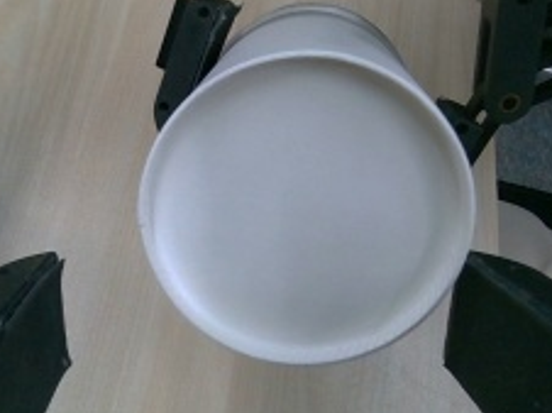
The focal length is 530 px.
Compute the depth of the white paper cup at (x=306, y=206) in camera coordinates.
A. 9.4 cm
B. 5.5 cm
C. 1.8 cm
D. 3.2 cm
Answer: A. 9.4 cm
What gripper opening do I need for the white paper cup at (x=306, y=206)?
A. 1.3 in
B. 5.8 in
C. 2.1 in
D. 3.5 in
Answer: C. 2.1 in
